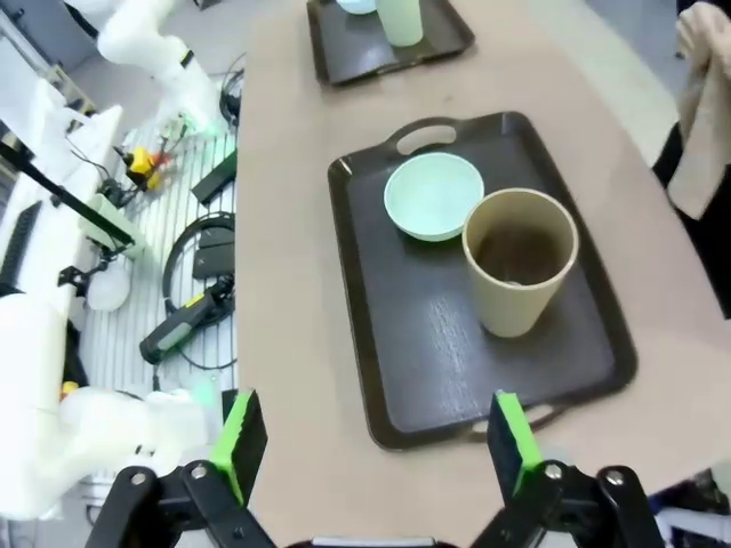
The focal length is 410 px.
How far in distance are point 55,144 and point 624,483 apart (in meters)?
1.34

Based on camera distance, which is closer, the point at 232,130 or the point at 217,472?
the point at 217,472

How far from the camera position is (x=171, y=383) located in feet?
2.27

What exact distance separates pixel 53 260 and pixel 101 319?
0.28 metres

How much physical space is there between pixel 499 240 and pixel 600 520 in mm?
315

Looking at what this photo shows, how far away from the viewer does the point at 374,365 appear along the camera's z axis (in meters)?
0.45

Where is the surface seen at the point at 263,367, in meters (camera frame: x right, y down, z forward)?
(-0.133, 0.103, 0.495)

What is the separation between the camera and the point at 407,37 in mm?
622

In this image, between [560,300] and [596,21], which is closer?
[560,300]

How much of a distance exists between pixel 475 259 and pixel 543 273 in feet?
0.23

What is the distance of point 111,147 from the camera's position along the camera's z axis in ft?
3.39

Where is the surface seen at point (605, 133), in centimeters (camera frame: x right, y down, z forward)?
(31.2, -20.0, 46.3)

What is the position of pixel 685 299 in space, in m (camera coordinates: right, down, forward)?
(0.348, 0.017, 0.364)

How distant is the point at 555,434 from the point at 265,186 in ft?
1.68

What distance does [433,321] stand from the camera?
44.7 centimetres

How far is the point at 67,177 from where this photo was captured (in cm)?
101.7

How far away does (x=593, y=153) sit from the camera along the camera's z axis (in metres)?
0.46

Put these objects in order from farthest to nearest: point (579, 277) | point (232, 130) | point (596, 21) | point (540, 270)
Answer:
1. point (596, 21)
2. point (232, 130)
3. point (579, 277)
4. point (540, 270)

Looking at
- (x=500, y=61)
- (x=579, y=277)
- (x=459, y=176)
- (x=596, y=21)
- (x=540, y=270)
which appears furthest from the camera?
(x=596, y=21)

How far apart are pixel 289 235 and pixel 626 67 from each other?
183.8 cm

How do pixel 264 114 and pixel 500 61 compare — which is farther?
pixel 264 114

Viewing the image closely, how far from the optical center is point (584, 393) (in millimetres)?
373

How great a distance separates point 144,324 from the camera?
2.552 feet
